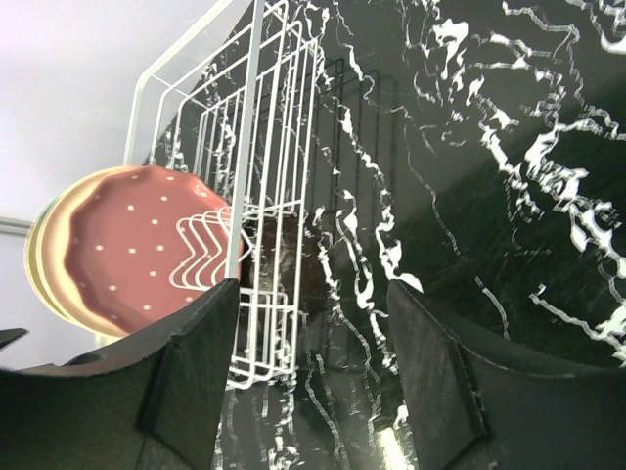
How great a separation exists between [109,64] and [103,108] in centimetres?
9.6

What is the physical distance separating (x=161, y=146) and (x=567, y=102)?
0.715 metres

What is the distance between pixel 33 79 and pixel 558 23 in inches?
28.76

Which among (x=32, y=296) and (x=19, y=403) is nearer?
(x=19, y=403)

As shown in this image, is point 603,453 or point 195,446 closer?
point 603,453

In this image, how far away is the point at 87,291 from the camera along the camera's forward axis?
39.3cm

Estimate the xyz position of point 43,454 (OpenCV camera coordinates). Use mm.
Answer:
(-35, 27, 48)

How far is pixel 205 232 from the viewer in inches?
18.60

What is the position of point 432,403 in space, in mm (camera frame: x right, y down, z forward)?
(28, 40, 93)

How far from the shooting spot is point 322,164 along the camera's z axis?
423 mm

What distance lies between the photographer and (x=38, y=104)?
0.654m

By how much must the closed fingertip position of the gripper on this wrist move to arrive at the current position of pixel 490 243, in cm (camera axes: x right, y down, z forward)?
(12.9, -1.6, 13.0)

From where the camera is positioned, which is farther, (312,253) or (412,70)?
(312,253)

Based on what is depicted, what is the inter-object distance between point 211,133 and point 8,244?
601 millimetres

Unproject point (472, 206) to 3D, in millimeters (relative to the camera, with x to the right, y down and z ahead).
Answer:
(120, -25, 294)

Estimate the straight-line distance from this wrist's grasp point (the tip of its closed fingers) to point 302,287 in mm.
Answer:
266

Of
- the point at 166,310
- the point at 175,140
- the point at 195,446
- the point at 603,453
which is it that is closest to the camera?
the point at 603,453

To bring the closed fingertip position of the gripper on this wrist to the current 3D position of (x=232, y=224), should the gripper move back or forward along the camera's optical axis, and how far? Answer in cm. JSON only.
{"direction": "forward", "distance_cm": 16.8}

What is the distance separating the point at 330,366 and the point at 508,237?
0.656 feet

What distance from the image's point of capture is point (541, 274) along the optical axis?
0.253 m

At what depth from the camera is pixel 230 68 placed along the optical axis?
61.6 cm

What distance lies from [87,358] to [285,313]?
1.157 ft

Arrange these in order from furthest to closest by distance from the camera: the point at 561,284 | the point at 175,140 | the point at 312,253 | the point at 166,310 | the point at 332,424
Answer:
the point at 175,140
the point at 166,310
the point at 312,253
the point at 332,424
the point at 561,284

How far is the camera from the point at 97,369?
6.5 centimetres

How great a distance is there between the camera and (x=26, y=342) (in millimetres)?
789

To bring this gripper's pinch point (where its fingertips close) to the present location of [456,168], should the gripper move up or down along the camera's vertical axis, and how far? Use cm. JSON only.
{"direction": "up", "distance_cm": 7.6}

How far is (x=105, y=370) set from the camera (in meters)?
0.064
